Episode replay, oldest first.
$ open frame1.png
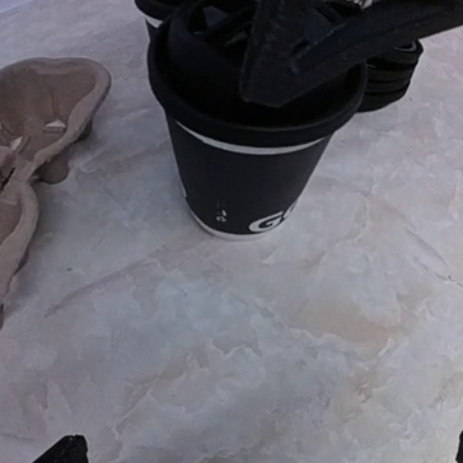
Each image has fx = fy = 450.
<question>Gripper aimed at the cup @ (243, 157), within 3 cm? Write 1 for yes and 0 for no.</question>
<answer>0</answer>
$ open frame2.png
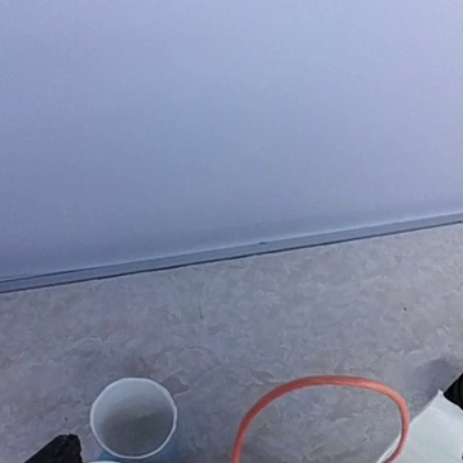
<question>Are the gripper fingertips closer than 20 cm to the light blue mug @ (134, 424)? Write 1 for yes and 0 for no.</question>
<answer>0</answer>
